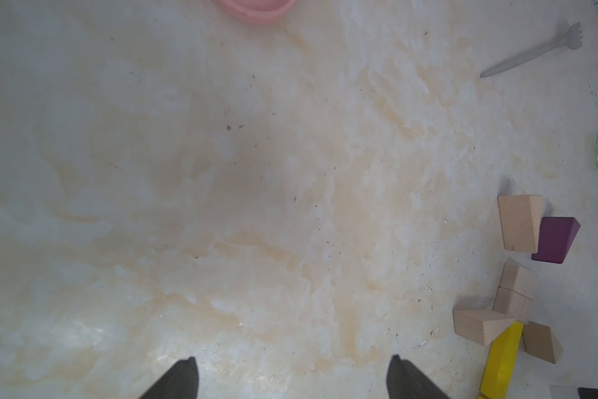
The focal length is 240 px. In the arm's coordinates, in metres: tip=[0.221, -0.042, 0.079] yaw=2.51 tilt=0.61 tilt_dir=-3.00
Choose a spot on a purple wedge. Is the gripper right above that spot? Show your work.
Purple wedge: at (554, 240)
Where the gripper would land: (236, 302)
Gap right in the picture ≈ 0.398 m
Gap up in the picture ≈ 0.017 m
Picture right, in the arm's axes = (cos(yaw), sin(yaw)) = (cos(2.51), sin(2.51)) = (-0.807, 0.590)
Picture up, in the arm's axes = (-sin(yaw), cos(yaw)) = (-0.590, -0.807)
Move = gap right × picture right + gap up × picture up = 0.398 × (-0.807, 0.590) + 0.017 × (-0.590, -0.807) = (-0.331, 0.221) m
New position = tip + move = (0.221, -0.042) + (-0.331, 0.221) = (-0.110, 0.179) m
Distance to move = √((-0.331)² + 0.221²) = 0.398 m
Lined up (within 0.02 m)? 0.398 ≥ 0.02, so no
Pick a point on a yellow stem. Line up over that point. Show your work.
Yellow stem: at (502, 360)
Where the gripper would land: (236, 302)
Gap right in the picture ≈ 0.301 m
Gap up in the picture ≈ -0.107 m
Picture right, in the arm's axes = (cos(yaw), sin(yaw)) = (cos(2.51), sin(2.51)) = (-0.807, 0.590)
Picture up, in the arm's axes = (-sin(yaw), cos(yaw)) = (-0.590, -0.807)
Move = gap right × picture right + gap up × picture up = 0.301 × (-0.807, 0.590) + (-0.107) × (-0.590, -0.807) = (-0.180, 0.264) m
New position = tip + move = (0.221, -0.042) + (-0.180, 0.264) = (0.041, 0.222) m
Distance to move = √((-0.180)² + 0.264²) = 0.320 m
Lined up before the move (within 0.02 m)? 0.320 ≥ 0.02, so no
